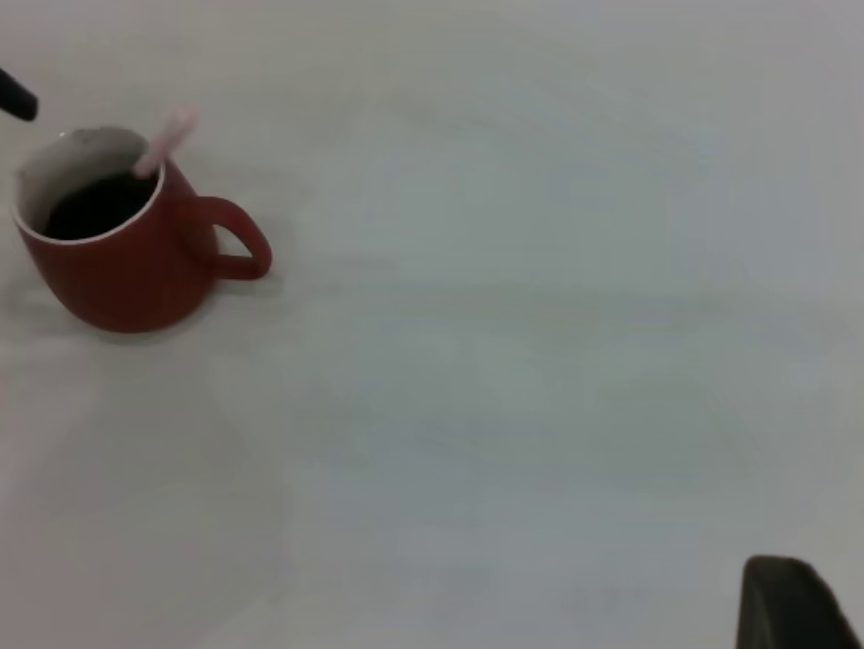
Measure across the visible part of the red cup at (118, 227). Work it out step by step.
Physical size ≈ 9.4 cm
Edges: (39, 270), (192, 189)
Apparent size = √((192 - 39)² + (270 - 189)²) = 173 px
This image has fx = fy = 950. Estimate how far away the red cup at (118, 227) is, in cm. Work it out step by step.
Distance = focal length · physical size / apparent size = 950 · 9.4 / 173 = 51.6 cm
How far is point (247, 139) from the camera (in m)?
0.648
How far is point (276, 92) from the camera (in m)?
0.670
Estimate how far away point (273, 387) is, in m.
0.553
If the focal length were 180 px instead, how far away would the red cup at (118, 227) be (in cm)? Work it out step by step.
Distance = focal length · physical size / apparent size = 180 · 9.4 / 173 = 9.8 cm
